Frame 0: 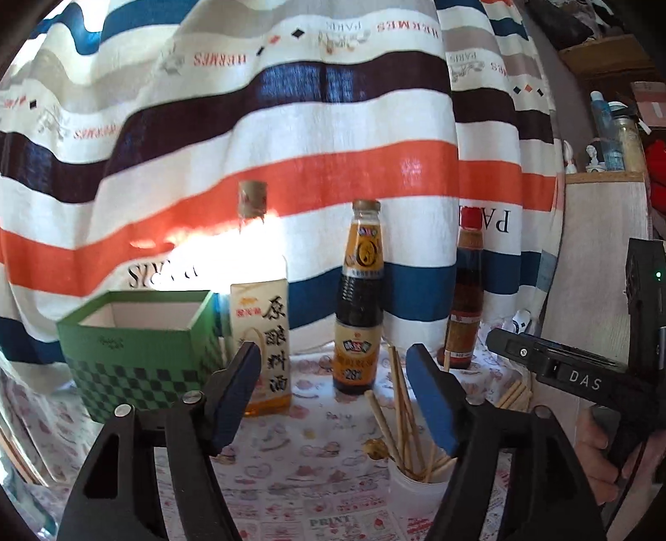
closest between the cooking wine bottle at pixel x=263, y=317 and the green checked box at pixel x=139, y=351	green checked box
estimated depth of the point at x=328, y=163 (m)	0.28
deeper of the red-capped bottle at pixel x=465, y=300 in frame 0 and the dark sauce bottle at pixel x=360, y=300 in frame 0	red-capped bottle
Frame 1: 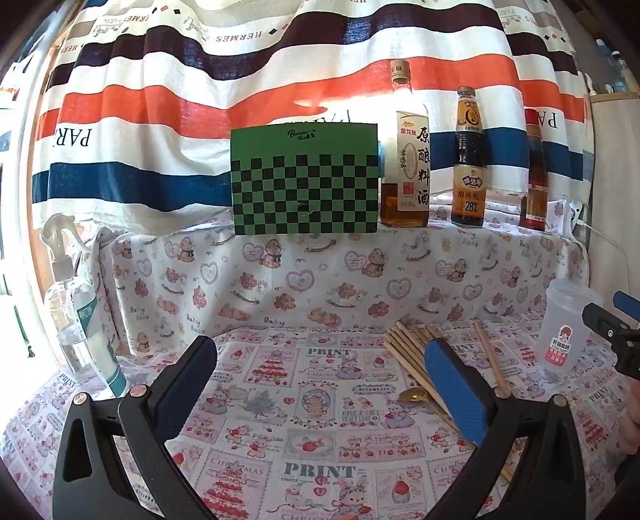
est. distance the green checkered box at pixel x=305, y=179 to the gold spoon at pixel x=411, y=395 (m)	0.26
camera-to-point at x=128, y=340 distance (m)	0.33
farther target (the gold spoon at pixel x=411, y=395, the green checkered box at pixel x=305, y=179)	green checkered box
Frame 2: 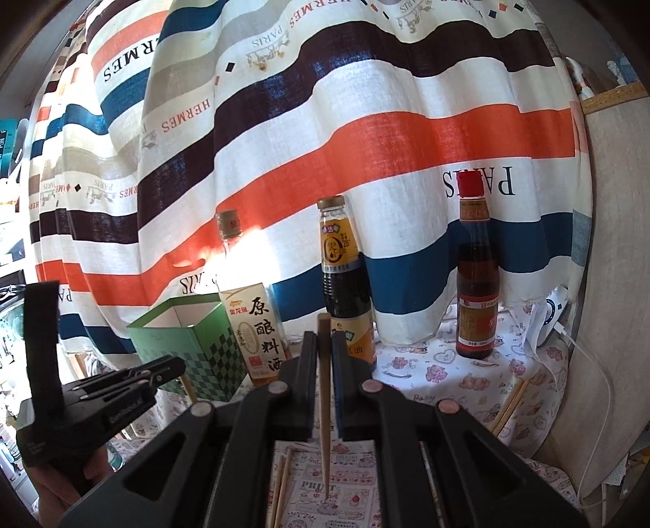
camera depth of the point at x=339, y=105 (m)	0.21
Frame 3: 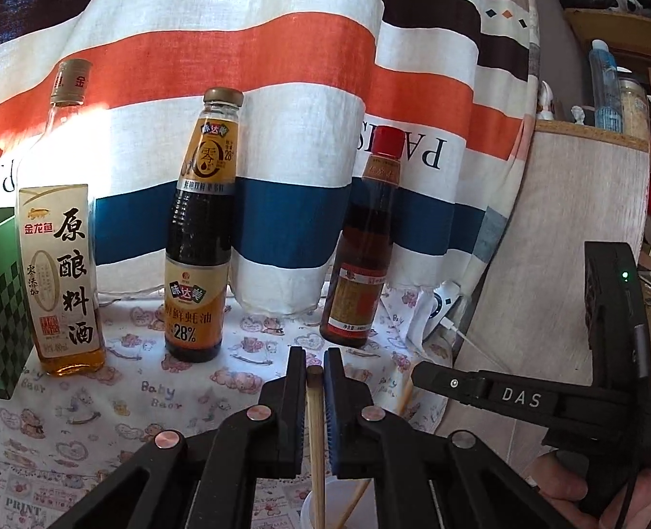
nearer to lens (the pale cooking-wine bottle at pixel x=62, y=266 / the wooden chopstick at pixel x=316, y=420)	wooden chopstick
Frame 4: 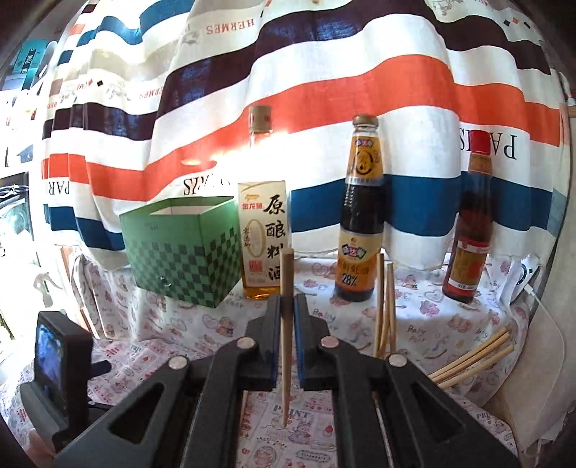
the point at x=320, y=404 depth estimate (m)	0.26
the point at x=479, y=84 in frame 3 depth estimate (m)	0.29
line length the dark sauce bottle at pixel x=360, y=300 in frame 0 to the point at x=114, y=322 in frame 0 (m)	0.35
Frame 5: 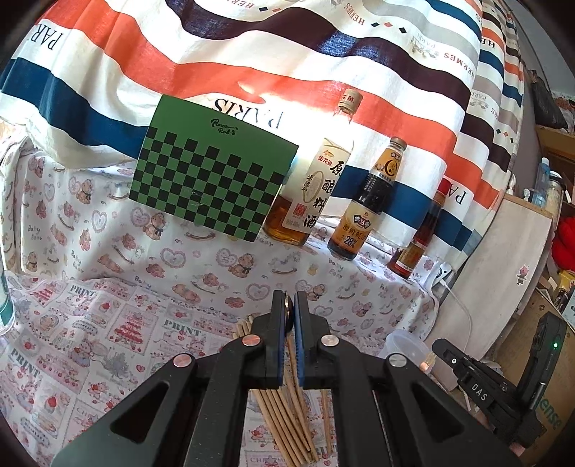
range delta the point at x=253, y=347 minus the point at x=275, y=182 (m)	-0.17
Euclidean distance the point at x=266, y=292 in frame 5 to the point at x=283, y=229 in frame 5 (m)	0.10
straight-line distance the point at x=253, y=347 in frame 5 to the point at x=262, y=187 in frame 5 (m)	0.20
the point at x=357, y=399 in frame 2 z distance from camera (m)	0.07
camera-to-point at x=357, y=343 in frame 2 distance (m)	0.31
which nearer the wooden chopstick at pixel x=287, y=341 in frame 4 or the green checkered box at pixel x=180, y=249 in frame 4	wooden chopstick
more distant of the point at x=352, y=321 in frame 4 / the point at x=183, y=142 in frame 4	point at x=183, y=142 in frame 4
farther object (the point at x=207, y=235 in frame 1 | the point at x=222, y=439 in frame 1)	point at x=207, y=235 in frame 1
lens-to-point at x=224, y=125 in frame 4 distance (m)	0.31
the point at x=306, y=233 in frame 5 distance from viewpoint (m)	0.34
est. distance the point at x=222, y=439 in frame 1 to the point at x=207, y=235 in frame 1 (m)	0.25
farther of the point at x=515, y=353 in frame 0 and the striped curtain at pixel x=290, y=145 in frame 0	striped curtain at pixel x=290, y=145 in frame 0
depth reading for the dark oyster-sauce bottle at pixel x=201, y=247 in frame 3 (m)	0.22
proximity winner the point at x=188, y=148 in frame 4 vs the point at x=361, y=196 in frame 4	point at x=361, y=196 in frame 4
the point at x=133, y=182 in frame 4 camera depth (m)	0.35
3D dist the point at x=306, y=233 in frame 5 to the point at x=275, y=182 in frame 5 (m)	0.11
